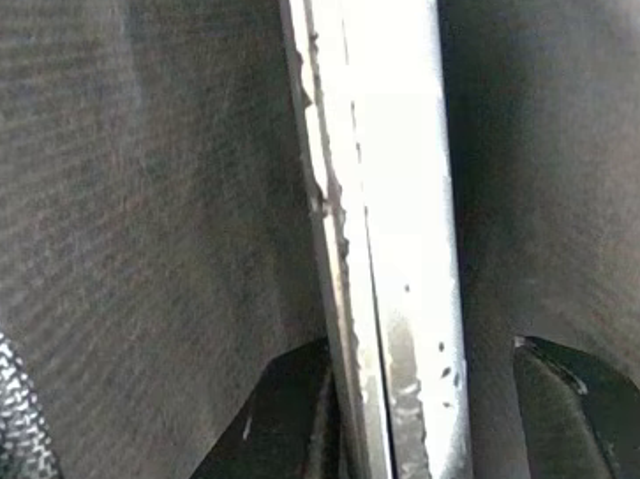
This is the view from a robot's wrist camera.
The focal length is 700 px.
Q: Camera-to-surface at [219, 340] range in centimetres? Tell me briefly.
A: The camera is 11.1 cm from the surface at [219, 340].
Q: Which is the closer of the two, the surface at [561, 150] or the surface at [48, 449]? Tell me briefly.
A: The surface at [48, 449] sits closer.
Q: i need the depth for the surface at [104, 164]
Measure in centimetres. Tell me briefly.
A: It's 8.3 cm away.
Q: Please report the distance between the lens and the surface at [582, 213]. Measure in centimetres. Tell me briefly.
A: It's 8.8 cm away.
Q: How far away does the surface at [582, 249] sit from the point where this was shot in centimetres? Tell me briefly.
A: Depth: 8.9 cm.
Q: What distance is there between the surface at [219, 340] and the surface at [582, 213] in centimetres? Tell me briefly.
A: 5.8 cm
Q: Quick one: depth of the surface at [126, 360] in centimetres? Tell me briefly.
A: About 8.6 cm from the camera.
